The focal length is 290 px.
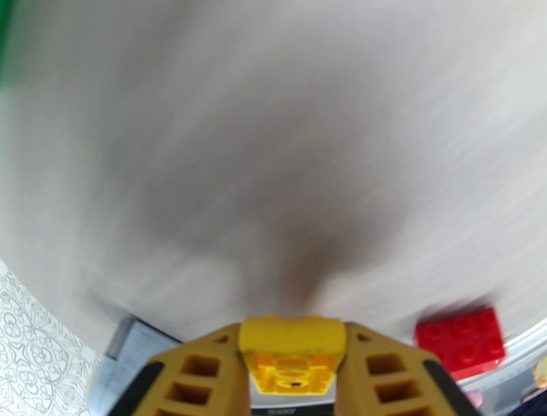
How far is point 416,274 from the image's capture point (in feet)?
0.328

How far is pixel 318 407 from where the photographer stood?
22.1cm

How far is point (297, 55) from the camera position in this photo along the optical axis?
6.4cm

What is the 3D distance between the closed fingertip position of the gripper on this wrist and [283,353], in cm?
2.1

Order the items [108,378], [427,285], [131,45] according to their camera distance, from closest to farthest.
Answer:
[131,45] < [427,285] < [108,378]

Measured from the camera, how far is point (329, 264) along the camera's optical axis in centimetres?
10.3

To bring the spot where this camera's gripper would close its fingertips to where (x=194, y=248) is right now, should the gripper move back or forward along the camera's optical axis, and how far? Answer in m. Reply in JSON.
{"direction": "forward", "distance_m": 0.020}

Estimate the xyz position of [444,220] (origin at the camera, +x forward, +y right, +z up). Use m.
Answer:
(0.084, 0.053, -0.007)

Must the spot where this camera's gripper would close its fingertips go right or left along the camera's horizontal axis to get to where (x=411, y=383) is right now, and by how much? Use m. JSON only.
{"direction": "right", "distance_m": 0.028}

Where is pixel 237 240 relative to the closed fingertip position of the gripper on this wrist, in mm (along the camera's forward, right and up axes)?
(13, -20, 33)

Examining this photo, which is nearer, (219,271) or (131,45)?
(131,45)

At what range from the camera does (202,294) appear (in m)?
0.129

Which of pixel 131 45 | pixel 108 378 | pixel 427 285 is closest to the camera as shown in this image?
pixel 131 45

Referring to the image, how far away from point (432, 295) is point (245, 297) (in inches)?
3.29

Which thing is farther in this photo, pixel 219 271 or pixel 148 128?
pixel 219 271

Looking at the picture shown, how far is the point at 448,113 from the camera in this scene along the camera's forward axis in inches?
2.56

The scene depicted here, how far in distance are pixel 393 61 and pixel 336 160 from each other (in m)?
0.032

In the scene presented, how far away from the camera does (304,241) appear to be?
0.098 m

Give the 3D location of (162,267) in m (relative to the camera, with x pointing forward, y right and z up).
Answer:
(0.123, -0.058, -0.032)

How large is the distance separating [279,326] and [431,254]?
60 millimetres

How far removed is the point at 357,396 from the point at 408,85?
7.5cm

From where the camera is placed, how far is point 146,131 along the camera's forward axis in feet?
0.271

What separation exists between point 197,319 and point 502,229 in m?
0.157

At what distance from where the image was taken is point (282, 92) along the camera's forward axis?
0.070 m

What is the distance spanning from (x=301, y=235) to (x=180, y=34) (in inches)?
2.92

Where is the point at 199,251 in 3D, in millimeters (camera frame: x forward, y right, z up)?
(111, -35, -21)

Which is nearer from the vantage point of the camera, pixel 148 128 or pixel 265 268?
pixel 148 128
